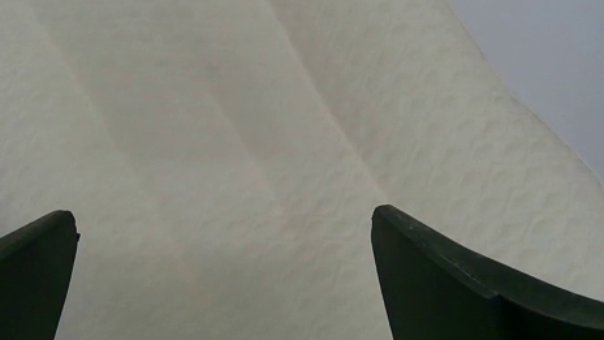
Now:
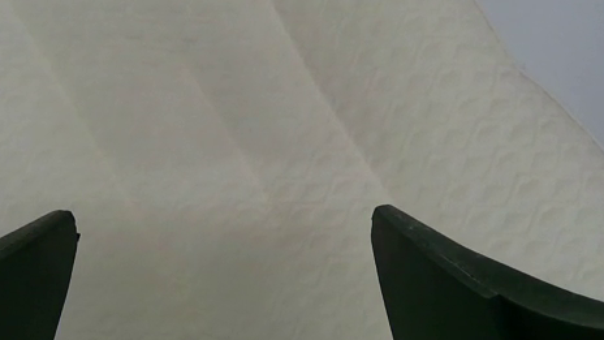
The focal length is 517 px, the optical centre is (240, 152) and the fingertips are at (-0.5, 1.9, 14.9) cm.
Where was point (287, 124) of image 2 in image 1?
[300, 143]
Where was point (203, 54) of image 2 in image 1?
[224, 80]
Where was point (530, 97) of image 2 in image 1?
[520, 119]
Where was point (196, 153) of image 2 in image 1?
[217, 170]
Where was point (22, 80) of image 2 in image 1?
[60, 102]
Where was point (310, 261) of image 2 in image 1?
[324, 268]
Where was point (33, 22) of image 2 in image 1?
[70, 51]
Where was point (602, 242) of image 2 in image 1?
[589, 250]
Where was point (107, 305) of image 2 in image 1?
[134, 310]
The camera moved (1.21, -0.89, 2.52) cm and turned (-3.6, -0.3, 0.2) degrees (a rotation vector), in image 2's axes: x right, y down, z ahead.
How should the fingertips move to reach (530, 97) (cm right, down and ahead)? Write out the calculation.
Same point in image 1: (520, 119)
Lens distortion: small, but the point shifts too little to triangulate reliably
Depth ≈ 24.7 cm
Right of the camera ≈ 14.0 cm
Down from the camera ≈ -2.7 cm
From the fingertips = (right, down, depth) − fingertips = (14.0, -2.7, 24.7) − (-0.5, 1.9, 14.9) = (14.5, -4.6, 9.8) cm
Is that point where the fingertips would close? no
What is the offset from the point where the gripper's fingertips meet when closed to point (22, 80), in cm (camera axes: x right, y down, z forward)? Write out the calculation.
Same point in image 1: (60, 102)
Lens distortion: small
Corrected for the turn = (60, 102) rotated by (3.6, 0.3, -0.2) degrees = (61, 70)
Parallax in x = 61 − 22 = 39 px
Pixels from centre = 61 − 240 = -179 px
Depth = (focal length × move right − pixels from centre × move ahead) ÷ parallax = (517 × 1.21 − (-179) × 2.52) ÷ 39 = (625.57 − (-451.08)) ÷ 39 = 1076.65 ÷ 39 = 27.6 cm
Right of the camera = (x − centre x) × depth ÷ focal length = (22 − 240) × 27.6 ÷ 517 = -11.6 cm
Down from the camera = (y − centre y) × depth ÷ focal length = (80 − 152) × 27.6 ÷ 517 = -3.8 cm
From the fingertips = (right, down, depth) − fingertips = (-11.6, -3.8, 27.6) − (-0.5, 1.9, 14.9) = (-11.1, -5.7, 12.7) cm
Is that point where the fingertips would close? no
